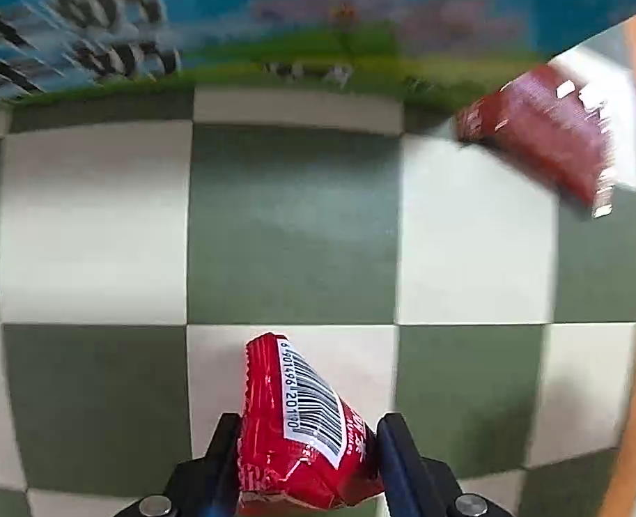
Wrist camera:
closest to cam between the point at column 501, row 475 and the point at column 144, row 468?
That would be the point at column 144, row 468.
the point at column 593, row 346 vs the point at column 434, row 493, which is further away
That would be the point at column 593, row 346.
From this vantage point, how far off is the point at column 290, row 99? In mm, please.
Around 146 millimeters.
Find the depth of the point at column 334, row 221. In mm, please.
Somewhere near 149 millimeters.
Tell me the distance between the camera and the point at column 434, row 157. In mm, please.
The depth is 157 millimeters.
